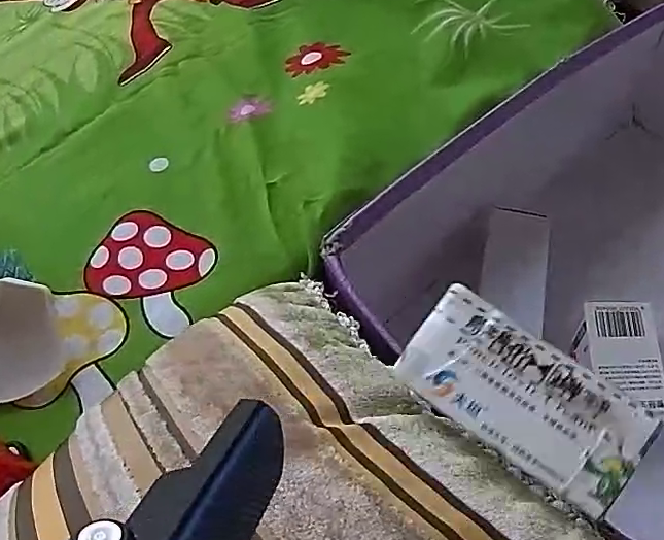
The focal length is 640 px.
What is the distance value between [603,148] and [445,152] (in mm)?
200

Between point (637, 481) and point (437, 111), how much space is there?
0.728 ft

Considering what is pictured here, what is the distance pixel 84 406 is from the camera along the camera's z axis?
0.24 m

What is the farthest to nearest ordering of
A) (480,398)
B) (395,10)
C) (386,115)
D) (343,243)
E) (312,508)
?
(395,10)
(386,115)
(343,243)
(480,398)
(312,508)

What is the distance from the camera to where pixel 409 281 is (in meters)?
0.34

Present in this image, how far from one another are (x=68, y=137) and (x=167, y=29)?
3.83 inches

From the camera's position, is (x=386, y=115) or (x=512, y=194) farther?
(x=512, y=194)

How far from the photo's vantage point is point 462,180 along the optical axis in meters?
0.31

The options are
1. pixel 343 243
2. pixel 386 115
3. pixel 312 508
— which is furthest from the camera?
pixel 386 115

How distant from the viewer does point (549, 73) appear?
310 millimetres

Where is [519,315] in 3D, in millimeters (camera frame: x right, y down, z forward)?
(95, 24, 315)

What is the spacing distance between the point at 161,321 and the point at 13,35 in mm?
285

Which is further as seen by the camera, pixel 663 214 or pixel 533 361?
pixel 663 214

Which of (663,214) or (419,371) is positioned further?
(663,214)

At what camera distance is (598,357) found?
0.976 feet

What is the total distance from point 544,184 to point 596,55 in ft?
0.32

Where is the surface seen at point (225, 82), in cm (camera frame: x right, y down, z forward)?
(-6.2, -10.0, 33.8)

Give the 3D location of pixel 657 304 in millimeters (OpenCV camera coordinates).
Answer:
(197, 23, 351)

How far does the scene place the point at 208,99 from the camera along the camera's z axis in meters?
0.33

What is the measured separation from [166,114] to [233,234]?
9.4 centimetres

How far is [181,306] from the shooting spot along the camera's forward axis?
264 millimetres

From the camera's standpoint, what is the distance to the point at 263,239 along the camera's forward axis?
27.8 centimetres

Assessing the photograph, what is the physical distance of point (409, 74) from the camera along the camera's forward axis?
329 mm
